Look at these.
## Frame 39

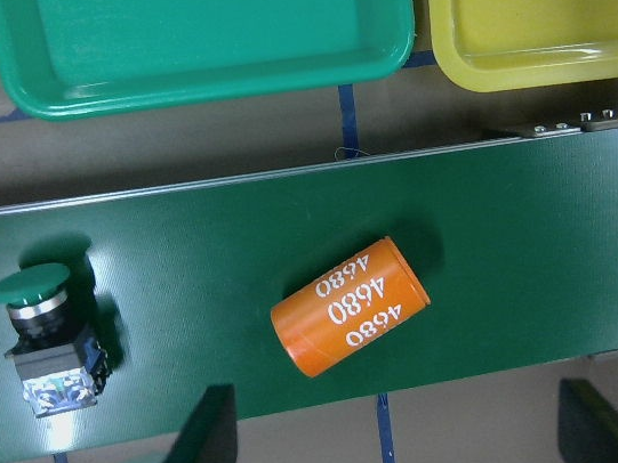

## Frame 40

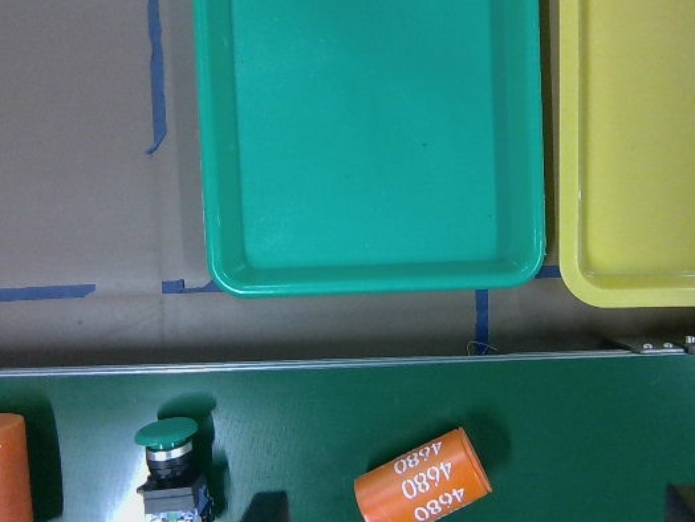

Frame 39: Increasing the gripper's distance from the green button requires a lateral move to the right.
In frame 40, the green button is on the left.
